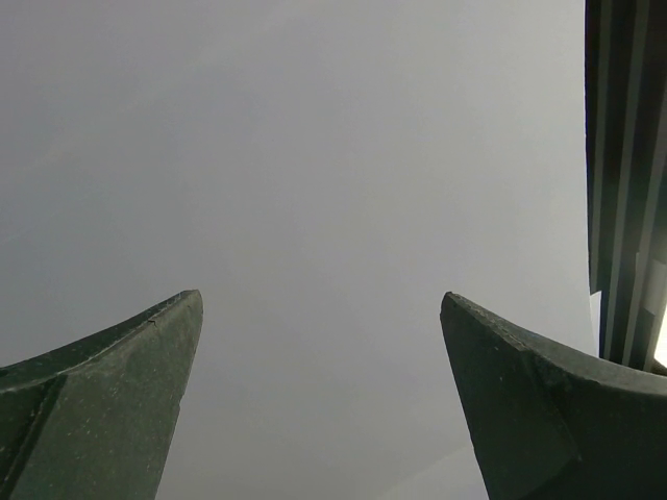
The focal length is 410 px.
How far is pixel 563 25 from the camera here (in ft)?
1.311

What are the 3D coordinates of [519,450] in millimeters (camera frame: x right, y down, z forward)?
(44, 44, 91)

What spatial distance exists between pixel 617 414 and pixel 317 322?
45.9 centimetres

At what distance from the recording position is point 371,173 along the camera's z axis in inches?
16.69

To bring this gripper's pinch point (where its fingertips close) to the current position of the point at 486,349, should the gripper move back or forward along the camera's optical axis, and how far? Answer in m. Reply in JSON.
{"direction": "back", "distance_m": 0.040}

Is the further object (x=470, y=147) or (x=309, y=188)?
(x=470, y=147)

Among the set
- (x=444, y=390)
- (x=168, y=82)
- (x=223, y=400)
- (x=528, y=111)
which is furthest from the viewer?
(x=444, y=390)

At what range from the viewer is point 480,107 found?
1.374ft

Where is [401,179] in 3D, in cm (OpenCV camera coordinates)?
(8.2, -7.9, 43.9)

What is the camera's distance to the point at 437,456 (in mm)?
803

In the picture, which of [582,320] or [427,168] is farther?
[582,320]

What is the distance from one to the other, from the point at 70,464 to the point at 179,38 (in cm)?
31.3

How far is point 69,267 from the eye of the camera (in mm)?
369

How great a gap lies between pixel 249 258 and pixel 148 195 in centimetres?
12.0

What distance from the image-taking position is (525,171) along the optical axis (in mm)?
480

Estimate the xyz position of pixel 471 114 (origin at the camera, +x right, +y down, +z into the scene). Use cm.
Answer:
(15.1, -14.4, 42.0)

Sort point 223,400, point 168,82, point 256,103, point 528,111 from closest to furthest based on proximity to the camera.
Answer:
point 168,82
point 256,103
point 528,111
point 223,400

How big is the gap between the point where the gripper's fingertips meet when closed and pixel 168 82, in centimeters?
25.8

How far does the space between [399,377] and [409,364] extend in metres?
0.029

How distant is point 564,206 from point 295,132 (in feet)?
1.242

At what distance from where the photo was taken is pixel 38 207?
13.13 inches

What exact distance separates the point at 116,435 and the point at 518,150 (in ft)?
1.586

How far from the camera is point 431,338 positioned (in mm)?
598

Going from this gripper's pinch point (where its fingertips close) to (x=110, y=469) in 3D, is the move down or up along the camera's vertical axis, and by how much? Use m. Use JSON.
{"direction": "down", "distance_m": 0.029}

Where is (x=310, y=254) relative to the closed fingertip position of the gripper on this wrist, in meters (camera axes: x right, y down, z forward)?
(-0.016, -0.017, 0.306)

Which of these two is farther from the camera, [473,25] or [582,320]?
[582,320]

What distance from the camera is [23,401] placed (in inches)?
2.43
